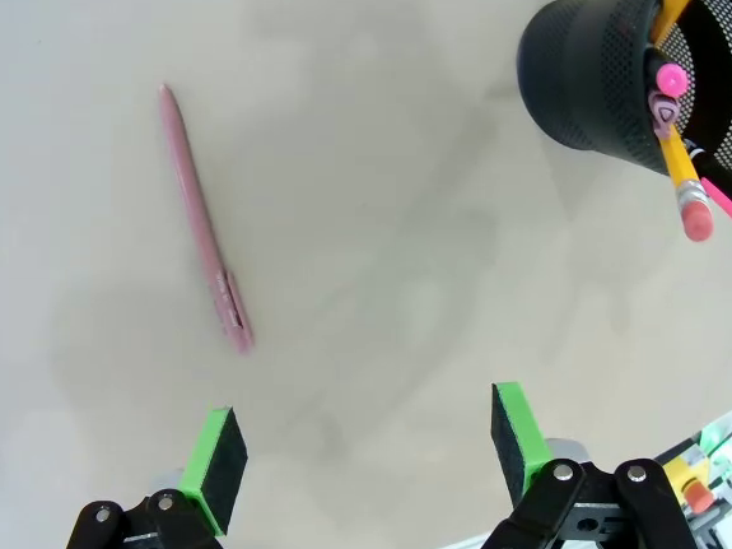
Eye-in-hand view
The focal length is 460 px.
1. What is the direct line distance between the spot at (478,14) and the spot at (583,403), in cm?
Somewhere around 25.5 centimetres.
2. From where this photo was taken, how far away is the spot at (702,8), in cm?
Its depth is about 12.5 centimetres.
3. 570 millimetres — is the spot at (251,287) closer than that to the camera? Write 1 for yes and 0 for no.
1
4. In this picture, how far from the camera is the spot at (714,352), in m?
Its depth is about 0.293 metres.
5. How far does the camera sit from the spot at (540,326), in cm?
Somewhere near 26.2 centimetres.
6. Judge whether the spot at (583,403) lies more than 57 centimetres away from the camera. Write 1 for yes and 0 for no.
0
